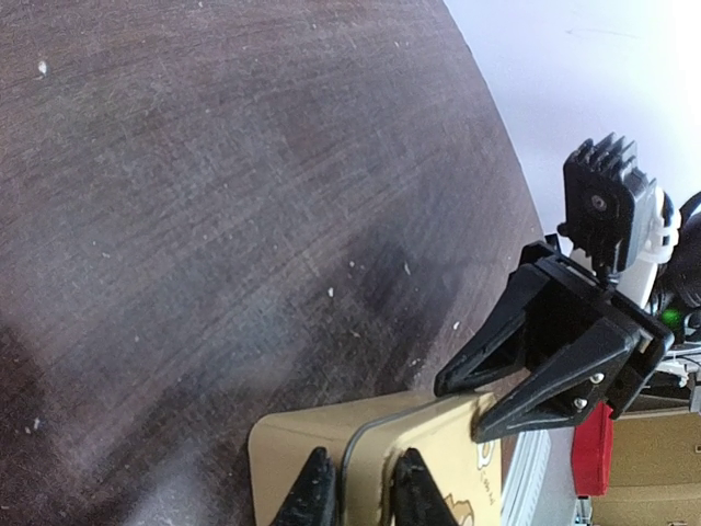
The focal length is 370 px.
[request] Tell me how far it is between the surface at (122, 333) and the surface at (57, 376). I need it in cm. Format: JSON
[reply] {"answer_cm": 2.5}
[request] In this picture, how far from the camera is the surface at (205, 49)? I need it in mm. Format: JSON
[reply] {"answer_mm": 132}
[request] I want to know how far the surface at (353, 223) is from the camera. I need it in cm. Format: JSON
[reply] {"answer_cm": 19.0}
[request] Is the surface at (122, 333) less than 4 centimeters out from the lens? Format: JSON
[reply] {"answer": false}
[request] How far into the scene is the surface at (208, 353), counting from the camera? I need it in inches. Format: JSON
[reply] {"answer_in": 4.7}
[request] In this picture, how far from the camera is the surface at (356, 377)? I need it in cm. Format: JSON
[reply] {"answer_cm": 17.3}
